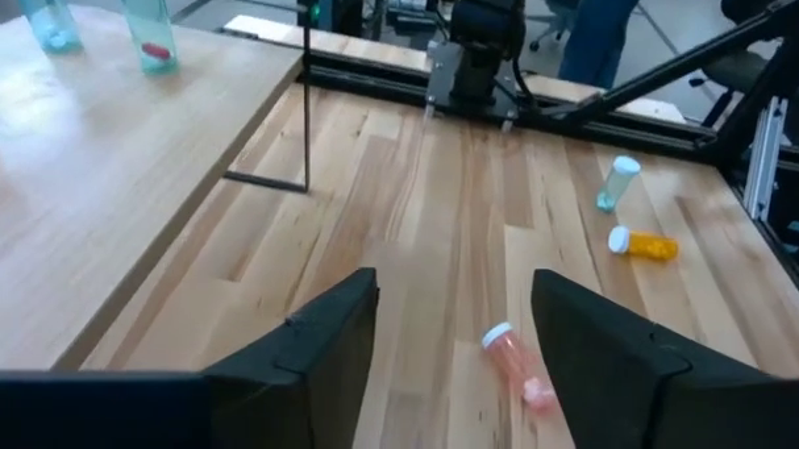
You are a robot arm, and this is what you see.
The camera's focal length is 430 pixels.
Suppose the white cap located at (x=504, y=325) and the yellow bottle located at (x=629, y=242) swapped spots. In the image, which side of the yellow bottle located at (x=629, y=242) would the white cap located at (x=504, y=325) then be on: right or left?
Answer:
right
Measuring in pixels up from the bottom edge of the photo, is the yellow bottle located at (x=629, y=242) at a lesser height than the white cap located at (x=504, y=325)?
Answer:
no
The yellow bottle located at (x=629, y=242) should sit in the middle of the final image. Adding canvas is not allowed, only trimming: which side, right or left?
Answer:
left
